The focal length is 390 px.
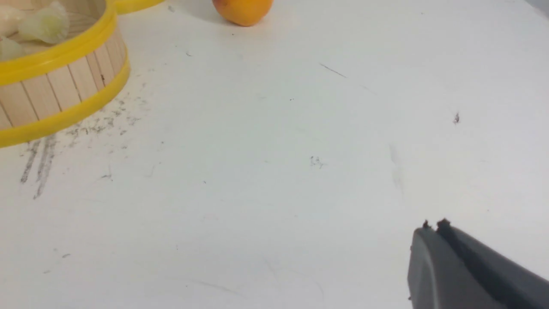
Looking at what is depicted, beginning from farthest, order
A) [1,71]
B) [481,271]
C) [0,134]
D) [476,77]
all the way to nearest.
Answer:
1. [476,77]
2. [0,134]
3. [1,71]
4. [481,271]

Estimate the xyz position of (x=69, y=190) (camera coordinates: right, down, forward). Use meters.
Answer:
(-0.156, 0.021, 0.287)

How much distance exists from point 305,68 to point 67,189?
0.860ft

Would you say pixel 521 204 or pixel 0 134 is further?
pixel 0 134

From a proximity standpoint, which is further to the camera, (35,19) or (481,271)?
(35,19)

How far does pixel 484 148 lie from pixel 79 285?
32.3 cm

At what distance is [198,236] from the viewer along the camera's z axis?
260 mm

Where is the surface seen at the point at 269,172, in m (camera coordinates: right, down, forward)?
(-0.010, 0.009, 0.307)

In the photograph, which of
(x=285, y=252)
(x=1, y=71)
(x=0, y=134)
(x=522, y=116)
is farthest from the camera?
(x=522, y=116)

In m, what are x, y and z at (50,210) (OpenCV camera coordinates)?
(-0.162, 0.034, 0.273)

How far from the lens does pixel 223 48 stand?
460 millimetres

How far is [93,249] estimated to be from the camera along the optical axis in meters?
0.25

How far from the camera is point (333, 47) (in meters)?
0.47

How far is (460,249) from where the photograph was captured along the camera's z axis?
95 mm

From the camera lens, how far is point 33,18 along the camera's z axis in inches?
15.04

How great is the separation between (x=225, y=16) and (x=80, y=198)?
312 millimetres

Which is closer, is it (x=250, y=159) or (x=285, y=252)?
(x=285, y=252)

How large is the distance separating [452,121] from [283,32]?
24.0 cm

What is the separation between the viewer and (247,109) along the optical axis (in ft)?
1.21

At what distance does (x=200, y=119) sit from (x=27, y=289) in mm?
186

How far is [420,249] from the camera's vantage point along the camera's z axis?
97 millimetres

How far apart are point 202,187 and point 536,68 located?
40.1cm

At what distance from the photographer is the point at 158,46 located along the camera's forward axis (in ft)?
1.50
